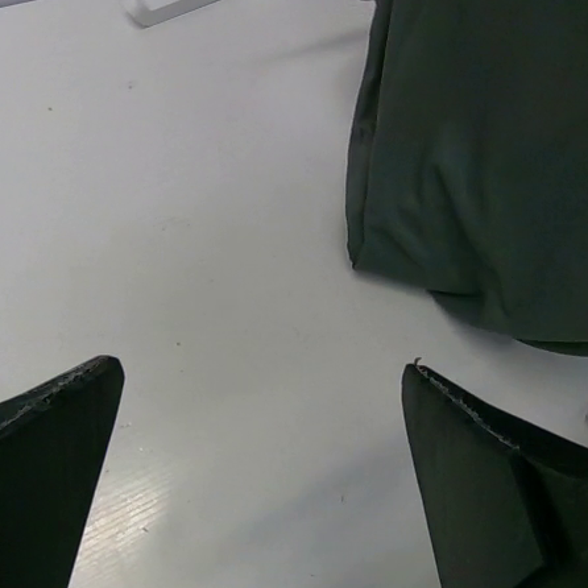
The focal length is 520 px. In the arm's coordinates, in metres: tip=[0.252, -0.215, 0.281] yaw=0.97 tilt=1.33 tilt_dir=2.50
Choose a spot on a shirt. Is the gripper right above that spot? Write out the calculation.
Shirt: pixel (530, 165)
Where the gripper would land: (206, 488)
Error right in the image: about 0.173 m
Error up in the image: about 0.169 m
Image right, in the arm's axes = (cos(yaw), sin(yaw)) = (cos(0.97), sin(0.97)) = (0.565, 0.825)
Image up, in the arm's axes = (-sin(yaw), cos(yaw)) = (-0.825, 0.565)
Move = error right * image right + error up * image up = 0.173 * (0.565, 0.825) + 0.169 * (-0.825, 0.565) = (-0.042, 0.238) m
Goal = tip + move = (0.252, -0.215) + (-0.042, 0.238) = (0.210, 0.023) m
Length of the move = sqrt((-0.042)^2 + 0.238^2) = 0.242 m
Lined up (within 0.02 m)? 0.242 >= 0.02, so no
